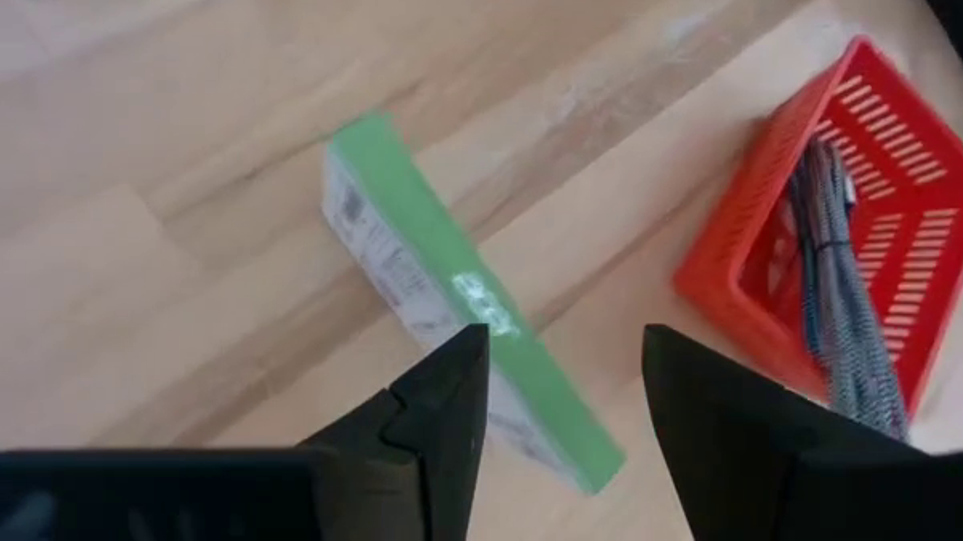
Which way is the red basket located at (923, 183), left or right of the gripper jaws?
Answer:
right
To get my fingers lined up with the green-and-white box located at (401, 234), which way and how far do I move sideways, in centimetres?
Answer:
left 3.9
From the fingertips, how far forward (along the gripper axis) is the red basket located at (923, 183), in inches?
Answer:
6.7
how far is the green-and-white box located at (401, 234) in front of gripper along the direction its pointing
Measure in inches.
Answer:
1.1
